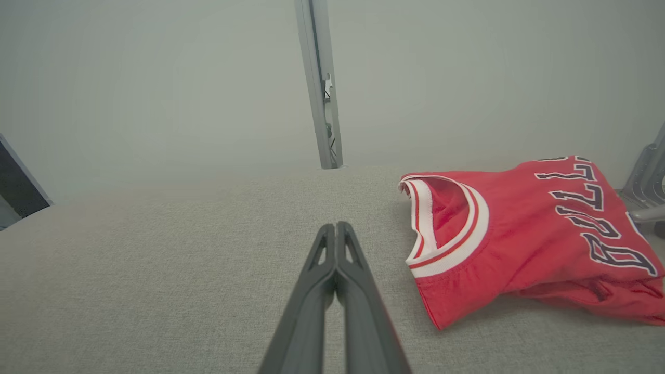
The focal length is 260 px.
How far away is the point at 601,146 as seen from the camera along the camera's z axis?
2.504ft

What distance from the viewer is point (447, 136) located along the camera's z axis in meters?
0.765

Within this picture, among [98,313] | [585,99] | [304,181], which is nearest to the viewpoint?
[98,313]

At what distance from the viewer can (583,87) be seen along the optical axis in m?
0.687

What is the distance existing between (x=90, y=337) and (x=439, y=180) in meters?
0.409

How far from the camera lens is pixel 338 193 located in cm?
40.5

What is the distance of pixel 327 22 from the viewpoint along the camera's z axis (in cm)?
65.6

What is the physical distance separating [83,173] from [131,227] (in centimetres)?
66.2

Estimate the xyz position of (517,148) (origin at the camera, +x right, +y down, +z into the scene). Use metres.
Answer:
(0.559, -0.116, 0.774)

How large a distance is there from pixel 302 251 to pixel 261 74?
0.585 m

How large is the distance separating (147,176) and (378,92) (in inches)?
30.24

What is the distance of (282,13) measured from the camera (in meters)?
0.659

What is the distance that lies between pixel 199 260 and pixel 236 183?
215 millimetres

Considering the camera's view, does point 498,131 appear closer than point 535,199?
No

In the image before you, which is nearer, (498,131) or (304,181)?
(304,181)

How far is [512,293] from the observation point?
22.4cm

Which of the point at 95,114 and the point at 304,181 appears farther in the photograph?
the point at 95,114

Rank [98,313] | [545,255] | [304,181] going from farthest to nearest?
[304,181], [98,313], [545,255]

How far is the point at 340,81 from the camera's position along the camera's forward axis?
28.09 inches

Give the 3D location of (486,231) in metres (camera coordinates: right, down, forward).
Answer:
(0.138, 0.040, 0.226)

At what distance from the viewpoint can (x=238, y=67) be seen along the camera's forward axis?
70.5cm

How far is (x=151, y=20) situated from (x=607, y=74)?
119.2cm

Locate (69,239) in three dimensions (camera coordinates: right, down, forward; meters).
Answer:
(-0.421, 0.083, 0.388)
